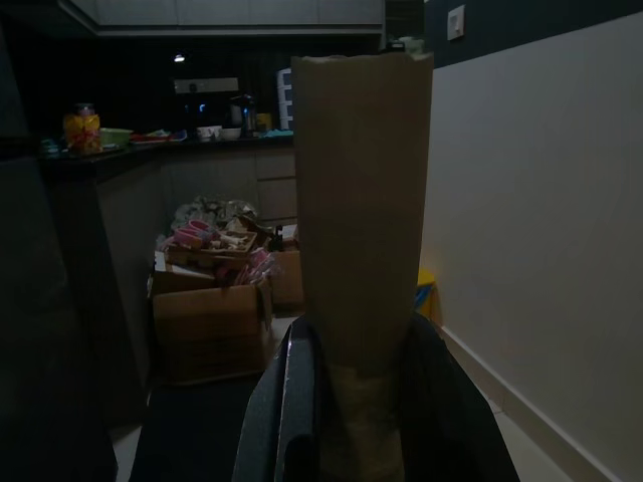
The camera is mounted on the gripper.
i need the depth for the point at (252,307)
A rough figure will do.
1.17 metres
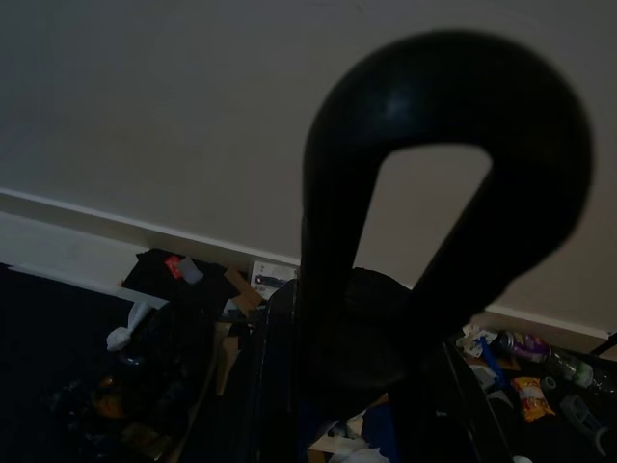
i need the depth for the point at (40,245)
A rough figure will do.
0.90 metres
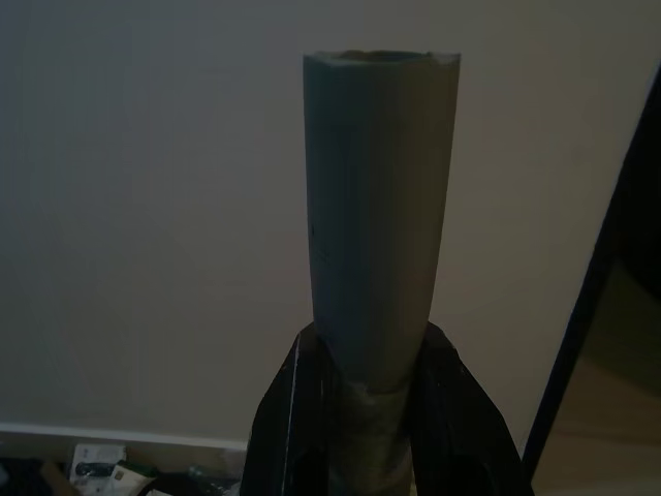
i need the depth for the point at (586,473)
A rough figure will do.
0.77 metres
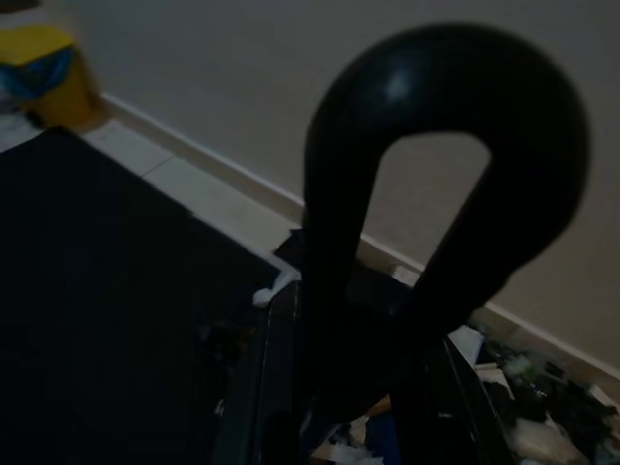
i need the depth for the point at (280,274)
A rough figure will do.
0.90 metres
